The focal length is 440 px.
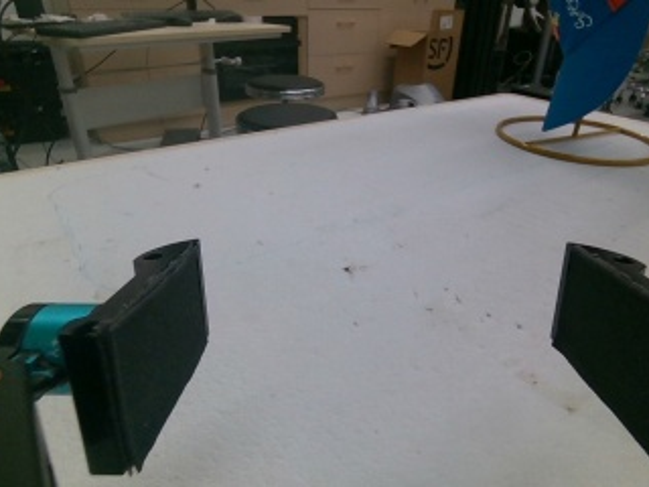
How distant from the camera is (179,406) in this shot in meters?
0.16

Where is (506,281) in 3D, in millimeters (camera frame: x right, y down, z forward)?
(97, 20, 231)

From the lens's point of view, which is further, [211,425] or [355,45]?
[355,45]

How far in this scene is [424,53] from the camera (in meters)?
2.93

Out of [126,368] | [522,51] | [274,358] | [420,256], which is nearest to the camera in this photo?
[126,368]

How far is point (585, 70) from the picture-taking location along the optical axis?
36.9 centimetres

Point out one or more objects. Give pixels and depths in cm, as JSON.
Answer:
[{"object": "cap", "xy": [597, 51], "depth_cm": 35.9}]

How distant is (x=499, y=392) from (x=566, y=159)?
31.0 centimetres

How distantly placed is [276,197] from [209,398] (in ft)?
0.59

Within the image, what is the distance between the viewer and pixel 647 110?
331.8 cm

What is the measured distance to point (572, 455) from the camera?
144mm

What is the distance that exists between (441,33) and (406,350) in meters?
3.20

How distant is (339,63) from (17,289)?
9.977 ft

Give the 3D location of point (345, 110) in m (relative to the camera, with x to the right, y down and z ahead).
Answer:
(0.154, -0.953, 3.155)

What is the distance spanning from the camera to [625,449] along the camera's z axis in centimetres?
14.6

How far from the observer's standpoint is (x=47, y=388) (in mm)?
70

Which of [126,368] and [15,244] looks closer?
[126,368]

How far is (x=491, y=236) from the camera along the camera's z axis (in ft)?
0.90
